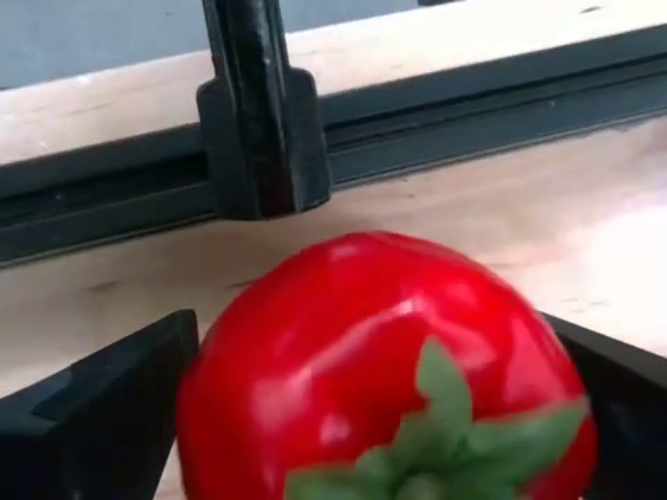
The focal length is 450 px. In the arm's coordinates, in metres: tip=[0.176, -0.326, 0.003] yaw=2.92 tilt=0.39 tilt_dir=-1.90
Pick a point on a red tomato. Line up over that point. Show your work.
Red tomato: pixel (381, 375)
Spot straight below the gripper: (362, 329)
Error right in the image ≈ -0.003 m
Error up in the image ≈ -0.001 m
Image right, in the arm's axes = (cos(yaw), sin(yaw)) = (cos(2.92), sin(2.92)) = (-0.976, 0.220)
Image up, in the arm's axes = (-sin(yaw), cos(yaw)) = (-0.220, -0.976)
Move = error right × image right + error up × image up = -0.003 × (-0.976, 0.220) + (-0.001) × (-0.220, -0.976) = (0.003, 0.000) m
Target = tip + move = (0.176, -0.326) + (0.003, 0.000) = (0.179, -0.326) m
Distance to move = √(0.003² + 0.000²) = 0.003 m
Lined up to begin with (within 0.02 m)? 0.003 < 0.02, so yes
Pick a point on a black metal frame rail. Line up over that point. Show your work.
Black metal frame rail: pixel (423, 128)
Spot straight below the gripper: (362, 329)
Error right in the image ≈ 0.014 m
Error up in the image ≈ 0.048 m
Image right, in the arm's axes = (cos(yaw), sin(yaw)) = (cos(2.92), sin(2.92)) = (-0.976, 0.220)
Image up, in the arm's axes = (-sin(yaw), cos(yaw)) = (-0.220, -0.976)
Move = error right × image right + error up × image up = 0.014 × (-0.976, 0.220) + 0.048 × (-0.220, -0.976) = (-0.024, -0.044) m
Target = tip + move = (0.176, -0.326) + (-0.024, -0.044) = (0.152, -0.370) m
Distance to move = √((-0.024)² + (-0.044)²) = 0.050 m
Lined up to begin with (within 0.02 m)? 0.050 ≥ 0.02, so no
